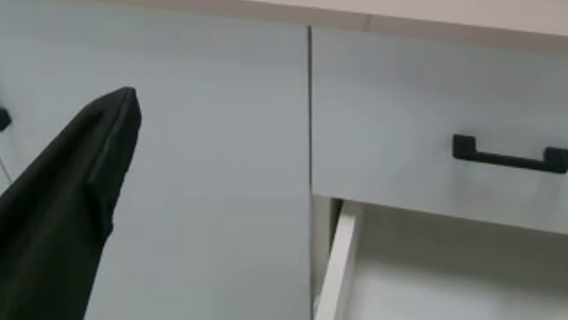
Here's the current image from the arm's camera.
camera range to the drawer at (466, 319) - 69.9 centimetres
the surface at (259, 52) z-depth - 50.5 centimetres
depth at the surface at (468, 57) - 45.9 centimetres
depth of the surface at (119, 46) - 54.2 centimetres
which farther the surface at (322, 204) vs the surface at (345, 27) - the surface at (322, 204)
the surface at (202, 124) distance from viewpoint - 58.6 centimetres
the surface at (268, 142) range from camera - 58.0 centimetres
